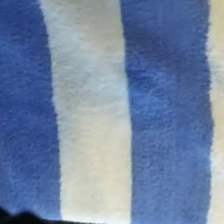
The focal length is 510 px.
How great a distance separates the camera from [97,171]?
48.2 centimetres

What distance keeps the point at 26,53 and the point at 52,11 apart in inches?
1.71

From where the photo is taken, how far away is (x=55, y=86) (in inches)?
17.43

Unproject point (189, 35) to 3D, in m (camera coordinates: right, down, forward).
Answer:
(0.060, -0.060, 0.413)

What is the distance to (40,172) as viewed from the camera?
19.16 inches

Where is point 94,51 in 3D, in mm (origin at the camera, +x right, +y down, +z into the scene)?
(-15, -50, 424)

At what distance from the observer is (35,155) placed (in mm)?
479

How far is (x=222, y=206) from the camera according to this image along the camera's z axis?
19.62 inches

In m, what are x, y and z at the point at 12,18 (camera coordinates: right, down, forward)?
(-0.082, -0.077, 0.413)

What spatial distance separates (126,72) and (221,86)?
3.03 inches

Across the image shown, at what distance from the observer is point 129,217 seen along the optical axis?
19.94 inches

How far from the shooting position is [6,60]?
1.421 ft

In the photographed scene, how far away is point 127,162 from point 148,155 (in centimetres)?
2.0

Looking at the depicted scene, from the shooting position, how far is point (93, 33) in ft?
1.366

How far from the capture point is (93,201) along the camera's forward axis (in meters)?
0.499
